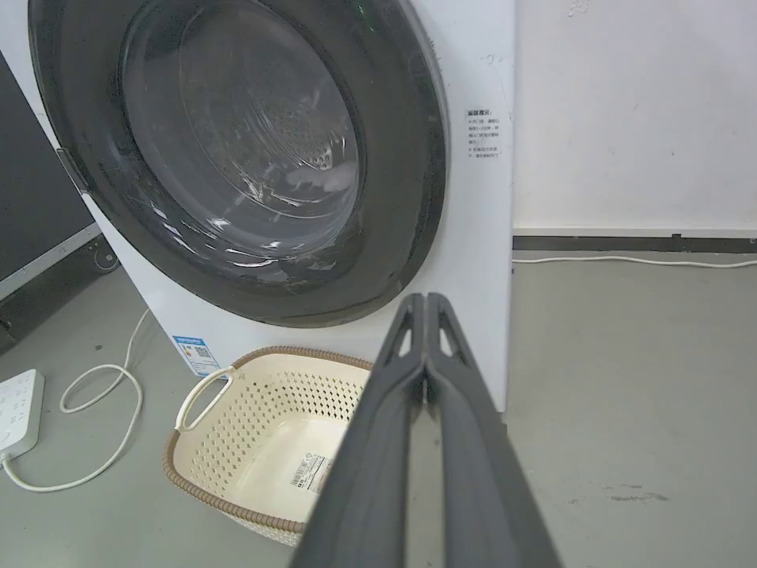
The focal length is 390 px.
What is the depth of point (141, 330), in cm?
97.6
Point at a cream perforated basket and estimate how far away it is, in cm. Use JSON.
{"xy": [249, 455], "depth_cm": 63.5}
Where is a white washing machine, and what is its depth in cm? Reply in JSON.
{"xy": [278, 132], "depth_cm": 46.3}
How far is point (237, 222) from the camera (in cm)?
55.2
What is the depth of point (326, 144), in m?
0.458
